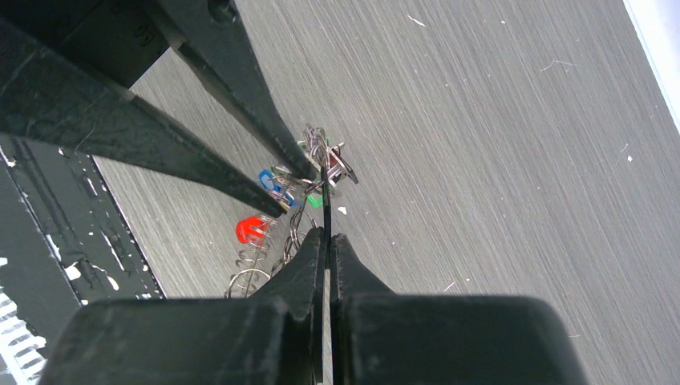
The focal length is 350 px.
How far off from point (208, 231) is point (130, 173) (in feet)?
0.292

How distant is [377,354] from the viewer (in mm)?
32

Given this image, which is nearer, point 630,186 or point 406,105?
point 406,105

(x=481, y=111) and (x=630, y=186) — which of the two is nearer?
(x=481, y=111)

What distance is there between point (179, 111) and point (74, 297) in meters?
0.190

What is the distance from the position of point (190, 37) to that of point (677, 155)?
2.239ft

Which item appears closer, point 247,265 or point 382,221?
point 247,265

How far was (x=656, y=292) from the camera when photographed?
477mm

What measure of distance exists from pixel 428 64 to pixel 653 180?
378 mm

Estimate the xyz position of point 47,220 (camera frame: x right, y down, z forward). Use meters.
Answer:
(-0.252, 0.020, 0.300)

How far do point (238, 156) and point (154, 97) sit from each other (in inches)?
3.75

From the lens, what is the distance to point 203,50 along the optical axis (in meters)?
0.093

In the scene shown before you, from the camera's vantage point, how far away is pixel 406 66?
1.317 ft

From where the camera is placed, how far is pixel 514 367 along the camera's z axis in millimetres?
31

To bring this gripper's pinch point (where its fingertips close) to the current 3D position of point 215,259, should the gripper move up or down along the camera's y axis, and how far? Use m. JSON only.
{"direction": "down", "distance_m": 0.042}

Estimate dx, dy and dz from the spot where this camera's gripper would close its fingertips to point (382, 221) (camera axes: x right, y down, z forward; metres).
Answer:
(0.055, 0.009, 0.232)

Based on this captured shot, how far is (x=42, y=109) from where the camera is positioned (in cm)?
7.4

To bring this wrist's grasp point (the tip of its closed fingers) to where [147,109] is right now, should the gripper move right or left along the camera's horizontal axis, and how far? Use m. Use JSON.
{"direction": "left", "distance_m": 0.048}

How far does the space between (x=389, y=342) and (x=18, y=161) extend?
388mm

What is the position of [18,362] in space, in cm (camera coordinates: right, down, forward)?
(-26.5, 13.9, 28.8)

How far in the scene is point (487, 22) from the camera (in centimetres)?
43.6

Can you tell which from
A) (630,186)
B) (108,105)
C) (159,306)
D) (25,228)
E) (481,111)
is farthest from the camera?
(630,186)

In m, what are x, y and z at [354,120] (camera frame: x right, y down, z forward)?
(0.021, -0.084, 0.381)

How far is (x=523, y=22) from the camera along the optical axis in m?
0.450

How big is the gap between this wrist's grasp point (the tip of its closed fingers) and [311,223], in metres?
0.206

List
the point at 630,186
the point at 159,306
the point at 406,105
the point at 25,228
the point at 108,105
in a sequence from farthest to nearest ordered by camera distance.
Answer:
the point at 630,186 > the point at 406,105 > the point at 25,228 > the point at 108,105 > the point at 159,306

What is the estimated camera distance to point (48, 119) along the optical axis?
76 mm
